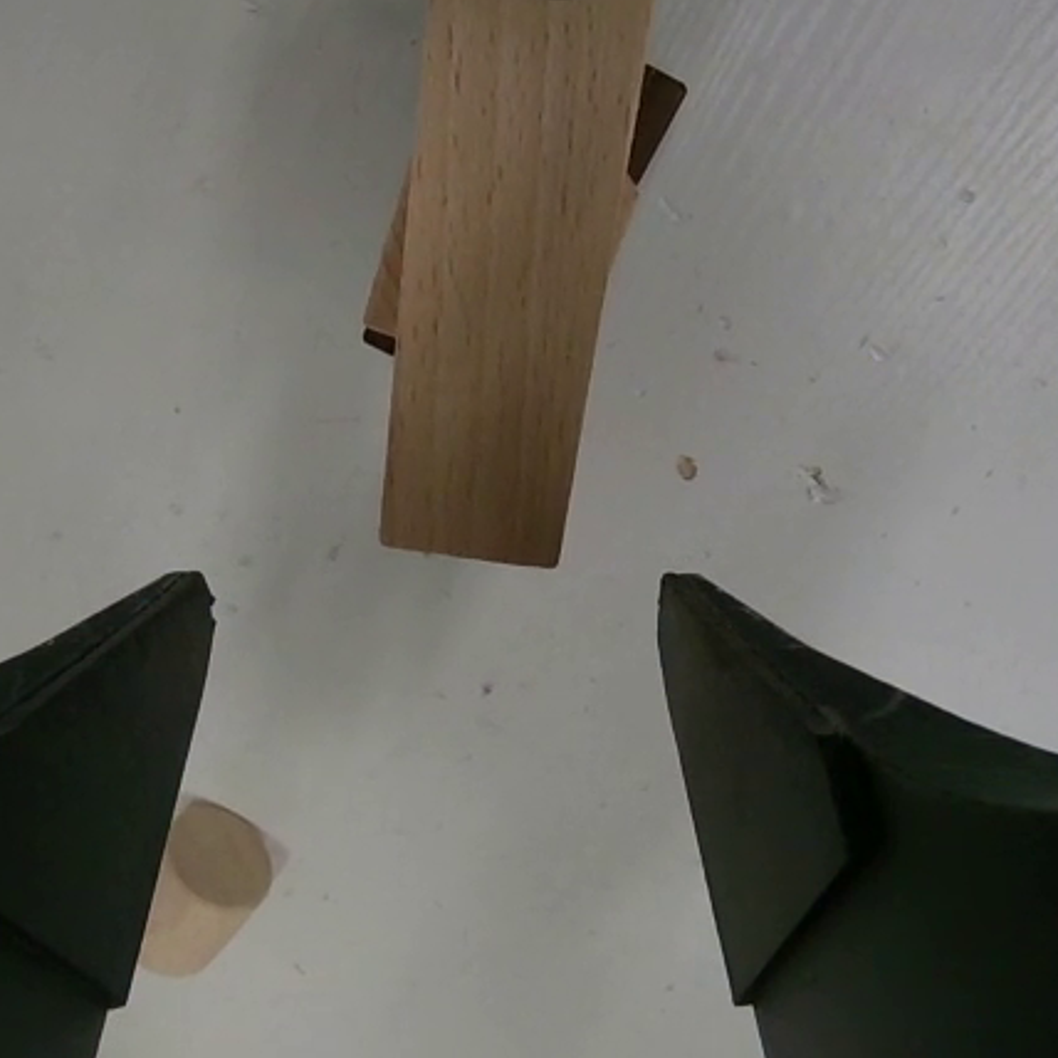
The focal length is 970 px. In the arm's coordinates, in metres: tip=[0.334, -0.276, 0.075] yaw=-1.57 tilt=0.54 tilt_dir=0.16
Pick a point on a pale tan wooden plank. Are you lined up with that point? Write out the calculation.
Pale tan wooden plank: at (532, 77)
Spot straight below the gripper: (463, 466)
Offset right in the picture ≈ 0.016 m
Offset up in the picture ≈ 0.073 m
Picture right, in the arm's axes = (cos(yaw), sin(yaw)) = (cos(-1.57), sin(-1.57)) = (0.001, -1.000)
Picture up, in the arm's axes = (-sin(yaw), cos(yaw)) = (1.000, 0.001)
Move = offset right × picture right + offset up × picture up = 0.016 × (0.001, -1.000) + 0.073 × (1.000, 0.001) = (0.073, -0.016) m
New position = tip + move = (0.334, -0.276) + (0.073, -0.016) = (0.407, -0.292) m
Length of the move = √(0.073² + (-0.016)²) = 0.075 m
Lined up (within 0.02 m)? 0.075 ≥ 0.02, so no
